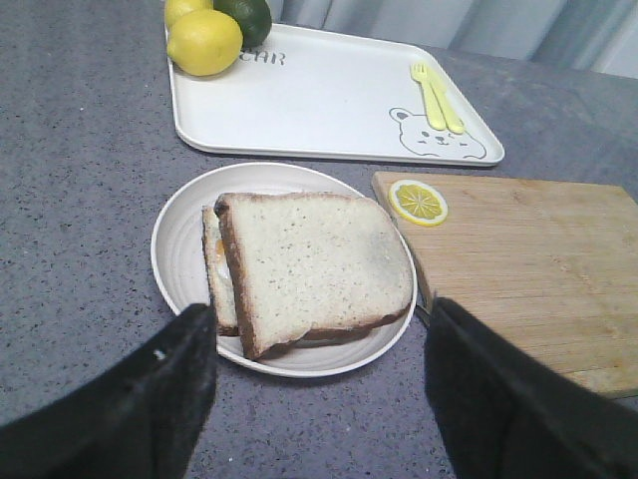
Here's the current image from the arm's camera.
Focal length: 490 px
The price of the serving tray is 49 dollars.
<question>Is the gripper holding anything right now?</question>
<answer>No, it looks empty.</answer>
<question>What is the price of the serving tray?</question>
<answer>49 dollars</answer>
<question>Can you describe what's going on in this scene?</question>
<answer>A sandwich made with sliced bread sits on a round white plate on a dark speckled surface. Around it are a white tray with a bear drawing and a small yellow-green fork, a wooden board with a lemon slice, and some yellow and dark green produce. Two blurry dark gripper fingers reach in from the bottom of the view.</answer>
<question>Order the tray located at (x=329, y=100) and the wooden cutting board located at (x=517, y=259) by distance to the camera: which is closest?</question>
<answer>wooden cutting board</answer>
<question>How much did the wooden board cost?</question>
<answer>The photo can't show that.</answer>
